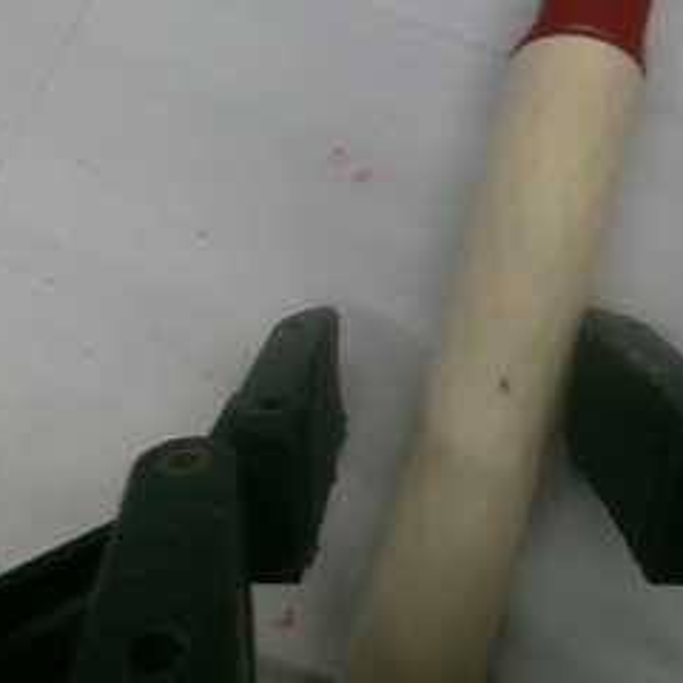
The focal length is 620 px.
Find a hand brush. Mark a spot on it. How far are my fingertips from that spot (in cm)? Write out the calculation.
Where the fingertips would meet: at (454, 377), depth ≈ 11.2 cm
Hand brush: at (516, 342), depth ≈ 8.6 cm
Ahead = object depth - fingertip depth = 8.6 - 11.2 = -2.6 cm
Right of the fingertips ≈ 0.7 cm
Down from the fingertips ≈ -0.6 cm
Total distance = √(ahead² + right² + down²) = √((-2.6)² + 0.7² + (-0.6)²) = 2.8 cm
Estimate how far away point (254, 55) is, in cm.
12.4
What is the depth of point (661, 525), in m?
0.07
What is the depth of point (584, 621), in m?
0.11
